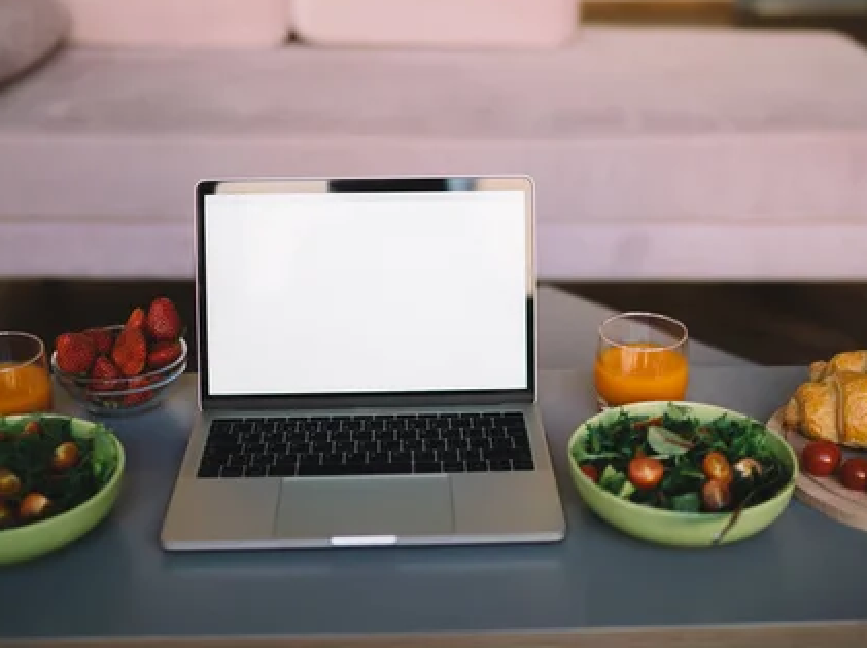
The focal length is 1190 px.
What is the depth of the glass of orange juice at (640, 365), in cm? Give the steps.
Opposite edges: (640, 311), (640, 402)
Actual size ≈ 9.0 cm
Apparent size = 402 - 311 = 91 px
Depth = focal length × actual size / apparent size = 1190 × 9.0 / 91 = 117.7 cm
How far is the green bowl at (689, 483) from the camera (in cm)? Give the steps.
Opposite edges: (569, 467), (798, 467)
Actual size ≈ 18.4 cm
Apparent size = 798 - 569 = 229 px
Depth = focal length × actual size / apparent size = 1190 × 18.4 / 229 = 95.6 cm
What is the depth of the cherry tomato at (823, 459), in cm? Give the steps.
Opposite edges: (800, 459), (841, 459)
Actual size ≈ 3.7 cm
Apparent size = 841 - 800 = 41 px
Depth = focal length × actual size / apparent size = 1190 × 3.7 / 41 = 107.4 cm
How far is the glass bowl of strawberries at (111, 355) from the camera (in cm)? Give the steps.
Opposite edges: (63, 387), (186, 341)
Actual size ≈ 13.0 cm
Apparent size = √((186 - 63)² + (387 - 341)²) = 131 px
Depth = focal length × actual size / apparent size = 1190 × 13.0 / 131 = 118.1 cm
